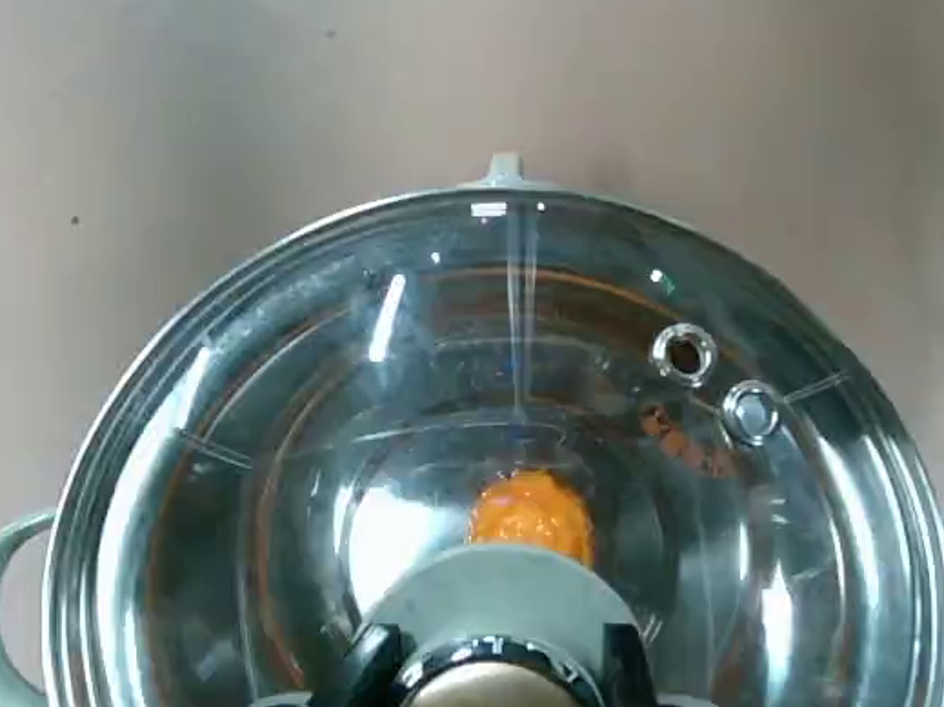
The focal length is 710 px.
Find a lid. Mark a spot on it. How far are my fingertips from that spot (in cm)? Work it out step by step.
Where the fingertips would meet: at (502, 658), depth ~ 15.6 cm
Lid: at (519, 360), depth ~ 19.3 cm
Ahead = object depth - fingertip depth = 19.3 - 15.6 = 3.7 cm
Right of the fingertips ~ 0.3 cm
Down from the fingertips ~ -6.9 cm
Total distance = sqrt(ahead**2 + right**2 + down**2) = sqrt(3.7**2 + 0.3**2 + (-6.9)**2) = 7.8 cm
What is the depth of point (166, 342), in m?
0.172
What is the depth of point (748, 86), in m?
0.310
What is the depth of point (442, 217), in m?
0.177
